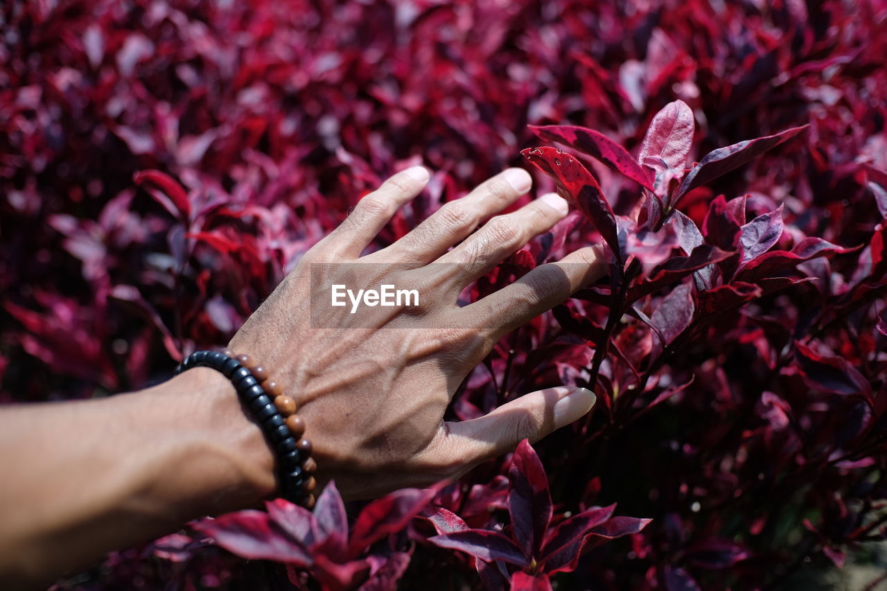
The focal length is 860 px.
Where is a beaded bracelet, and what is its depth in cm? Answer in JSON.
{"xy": [268, 418], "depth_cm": 33.4}
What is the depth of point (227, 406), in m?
0.337
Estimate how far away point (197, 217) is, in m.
0.451
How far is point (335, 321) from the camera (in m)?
0.364
